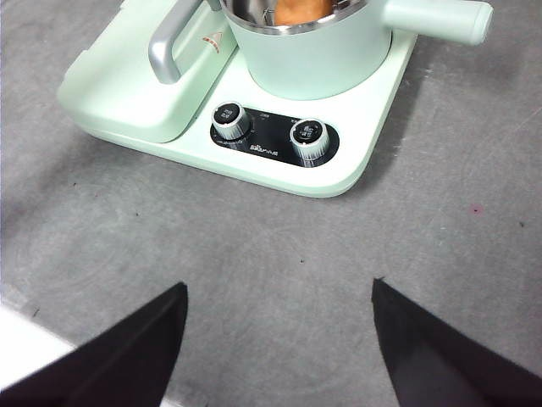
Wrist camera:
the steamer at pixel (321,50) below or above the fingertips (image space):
above
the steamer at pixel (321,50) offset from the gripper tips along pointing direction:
24 centimetres
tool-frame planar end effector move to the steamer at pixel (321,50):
right: 4 centimetres; up: 7 centimetres
